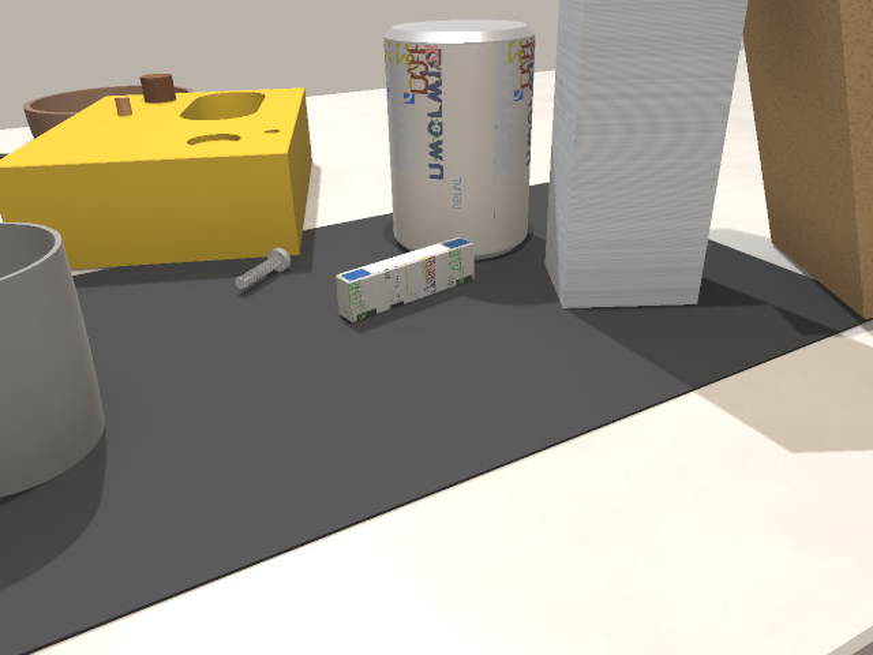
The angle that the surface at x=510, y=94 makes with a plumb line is 0 degrees.
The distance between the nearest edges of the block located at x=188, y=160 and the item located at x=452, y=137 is 0.052 m.
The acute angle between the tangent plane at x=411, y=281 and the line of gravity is 0 degrees.
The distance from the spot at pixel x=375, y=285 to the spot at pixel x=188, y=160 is 0.123 m.
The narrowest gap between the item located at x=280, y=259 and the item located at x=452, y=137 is 0.059 m.
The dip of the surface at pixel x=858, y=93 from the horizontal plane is 90 degrees.
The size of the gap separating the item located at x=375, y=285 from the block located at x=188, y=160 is 0.076 m.
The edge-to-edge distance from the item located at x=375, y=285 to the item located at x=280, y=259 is 0.052 m.
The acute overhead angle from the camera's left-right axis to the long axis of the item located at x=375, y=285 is 38 degrees.
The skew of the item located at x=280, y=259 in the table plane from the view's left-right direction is 66 degrees.
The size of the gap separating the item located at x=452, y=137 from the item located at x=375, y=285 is 0.013 m.
